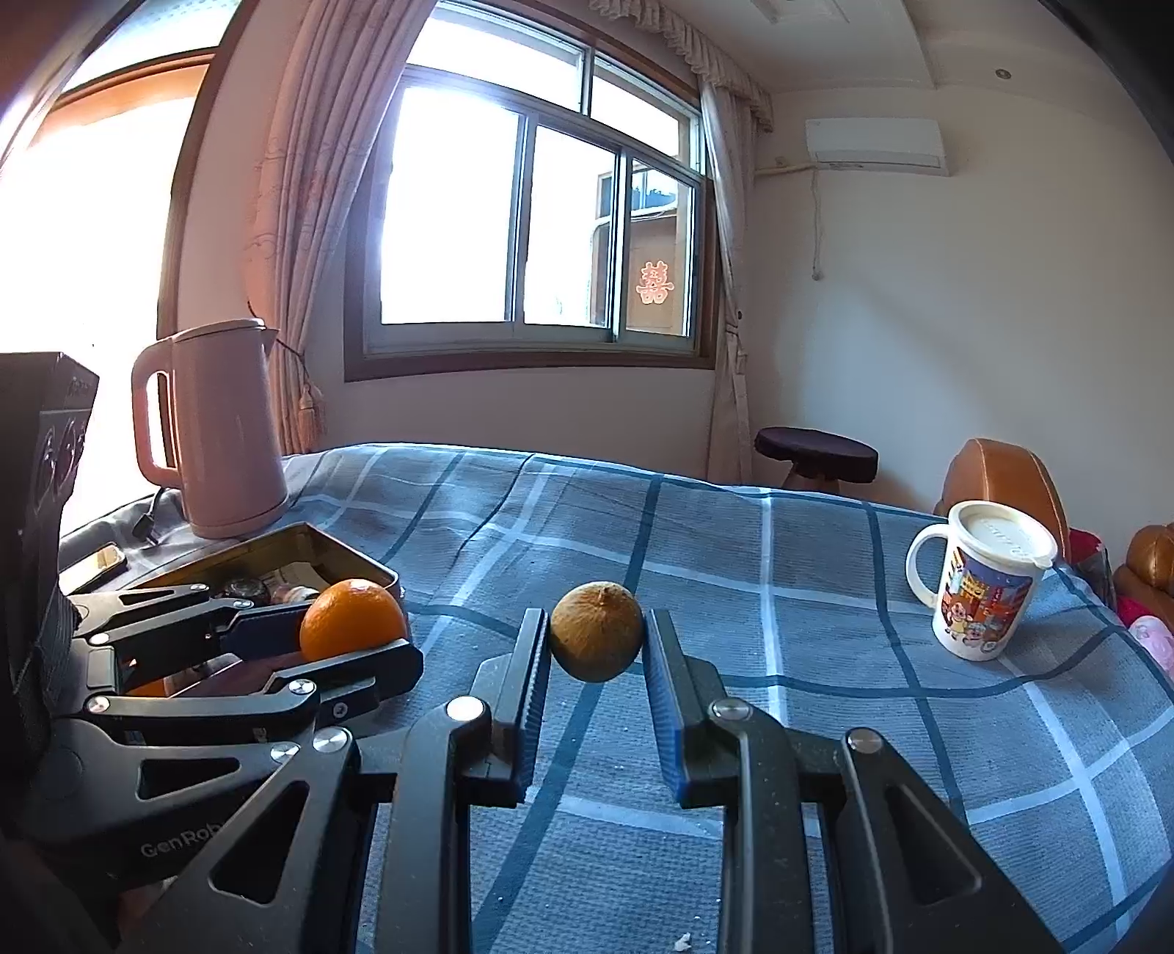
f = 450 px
Verify: width of the brown fruit located at (x=595, y=641) > 1 cm? (yes/no)
Don't guess: give can't see it if it isn't shown.
Answer: Yes
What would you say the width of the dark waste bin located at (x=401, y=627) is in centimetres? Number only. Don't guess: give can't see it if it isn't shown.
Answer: can't see it
